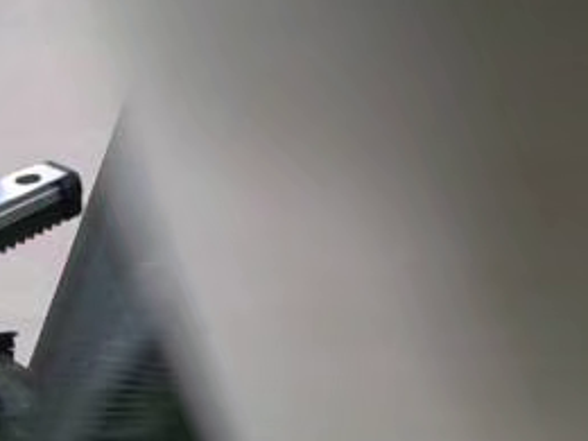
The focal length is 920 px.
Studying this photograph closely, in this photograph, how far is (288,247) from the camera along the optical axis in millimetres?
66

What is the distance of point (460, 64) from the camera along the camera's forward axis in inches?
2.08

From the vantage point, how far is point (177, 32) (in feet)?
0.20

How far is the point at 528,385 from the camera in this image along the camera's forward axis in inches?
2.55

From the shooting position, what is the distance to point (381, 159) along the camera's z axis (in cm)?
5.9

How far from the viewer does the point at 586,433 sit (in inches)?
2.55

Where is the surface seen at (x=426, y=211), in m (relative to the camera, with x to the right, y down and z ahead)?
(0.009, -0.001, 0.060)

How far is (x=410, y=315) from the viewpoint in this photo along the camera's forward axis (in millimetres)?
65

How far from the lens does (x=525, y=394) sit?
65mm

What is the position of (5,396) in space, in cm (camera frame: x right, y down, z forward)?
(-4.9, 3.0, 16.7)

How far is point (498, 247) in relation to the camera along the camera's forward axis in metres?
0.06

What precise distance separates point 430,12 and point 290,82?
11 mm

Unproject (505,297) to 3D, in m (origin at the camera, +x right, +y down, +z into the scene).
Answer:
(0.014, 0.005, 0.062)
